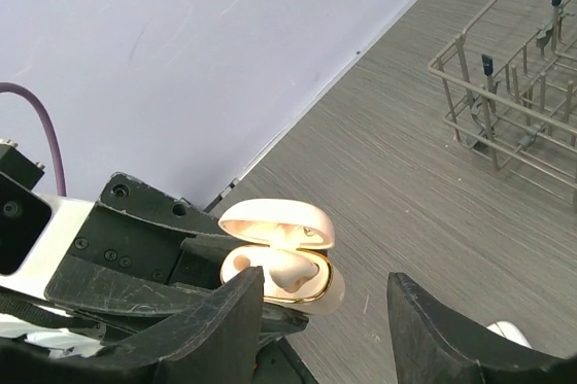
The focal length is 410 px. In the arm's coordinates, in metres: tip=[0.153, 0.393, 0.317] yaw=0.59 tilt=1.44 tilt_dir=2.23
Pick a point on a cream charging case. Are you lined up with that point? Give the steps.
Cream charging case: at (278, 227)
Where the gripper would land if it went straight down: (334, 292)
Gap right in the picture ≈ -0.019 m
Gap up in the picture ≈ 0.027 m
Picture right, in the arm's axes = (cos(yaw), sin(yaw)) = (cos(0.59), sin(0.59)) = (0.831, 0.556)
Picture up, in the arm's axes = (-sin(yaw), cos(yaw)) = (-0.556, 0.831)
Move = gap right × picture right + gap up × picture up = -0.019 × (0.831, 0.556) + 0.027 × (-0.556, 0.831) = (-0.031, 0.012) m
Goal = tip + move = (0.153, 0.393) + (-0.031, 0.012) = (0.122, 0.405) m
Distance to move = √((-0.031)² + 0.012²) = 0.033 m
Lined up (within 0.02 m)? 0.033 ≥ 0.02, so no
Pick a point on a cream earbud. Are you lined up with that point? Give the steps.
Cream earbud: at (292, 270)
Where the gripper would land if it went straight down: (334, 292)
Gap right in the picture ≈ -0.013 m
Gap up in the picture ≈ 0.008 m
Picture right, in the arm's axes = (cos(yaw), sin(yaw)) = (cos(0.59), sin(0.59)) = (0.831, 0.556)
Picture up, in the arm's axes = (-sin(yaw), cos(yaw)) = (-0.556, 0.831)
Move = gap right × picture right + gap up × picture up = -0.013 × (0.831, 0.556) + 0.008 × (-0.556, 0.831) = (-0.015, -0.001) m
Goal = tip + move = (0.153, 0.393) + (-0.015, -0.001) = (0.138, 0.392) m
Distance to move = √((-0.015)² + (-0.001)²) = 0.015 m
Lined up (within 0.02 m)? 0.015 < 0.02, so yes
